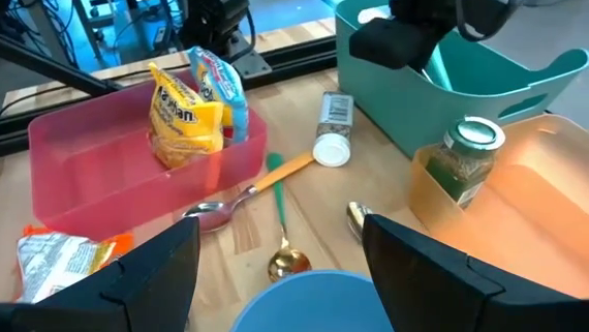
As a diptych made by cutting this image in two, which panel omits the spice jar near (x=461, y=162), left or right? Answer: left
If this photo were flipped top-to-bottom, on which side of centre would the orange tray near (x=521, y=229) be: left or right? Answer: right
If arms enter from the left and right edges of the photo and the nearer arm always does the grasp, should the right arm take the spice jar? Answer: yes
Which side border of the image, right or left, has more space between it and the orange tray near (x=521, y=229)? Answer: left
